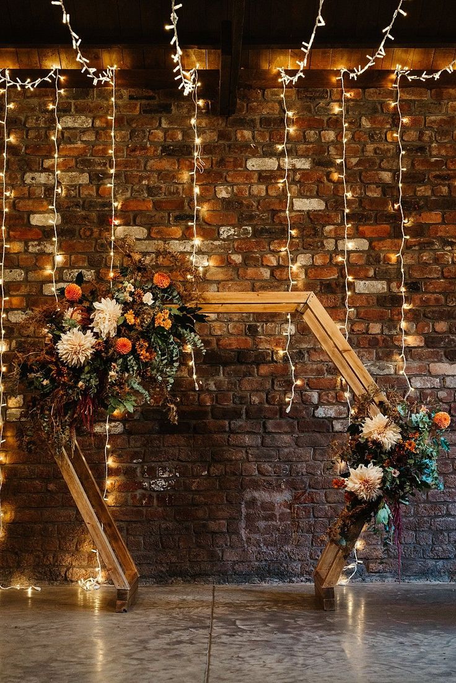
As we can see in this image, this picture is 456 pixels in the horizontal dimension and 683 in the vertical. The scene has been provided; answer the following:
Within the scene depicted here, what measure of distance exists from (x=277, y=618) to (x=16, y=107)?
11.1 ft

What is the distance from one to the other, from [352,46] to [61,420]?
280 centimetres

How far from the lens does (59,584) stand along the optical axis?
360cm

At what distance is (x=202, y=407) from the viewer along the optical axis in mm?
3746

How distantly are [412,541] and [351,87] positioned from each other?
2.86 m

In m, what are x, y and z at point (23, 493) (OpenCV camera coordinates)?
(-1.22, 0.91, 3.68)

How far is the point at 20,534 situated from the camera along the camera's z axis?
143 inches

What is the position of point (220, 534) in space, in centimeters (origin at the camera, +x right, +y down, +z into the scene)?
(-5, 115, 365)

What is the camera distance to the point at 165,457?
3.70 metres

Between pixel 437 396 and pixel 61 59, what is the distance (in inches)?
124

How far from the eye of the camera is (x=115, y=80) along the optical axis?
387cm

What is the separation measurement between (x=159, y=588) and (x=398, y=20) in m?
3.63

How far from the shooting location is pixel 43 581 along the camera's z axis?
3604 millimetres

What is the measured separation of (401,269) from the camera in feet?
12.6

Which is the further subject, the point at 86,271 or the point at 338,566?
the point at 86,271

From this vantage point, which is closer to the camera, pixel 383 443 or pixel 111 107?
pixel 383 443

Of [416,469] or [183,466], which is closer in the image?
[416,469]

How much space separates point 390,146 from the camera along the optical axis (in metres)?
3.94

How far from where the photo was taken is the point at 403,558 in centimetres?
365

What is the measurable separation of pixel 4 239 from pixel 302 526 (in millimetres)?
2544

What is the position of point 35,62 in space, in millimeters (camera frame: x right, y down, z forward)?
(-1210, -1755, 3863)
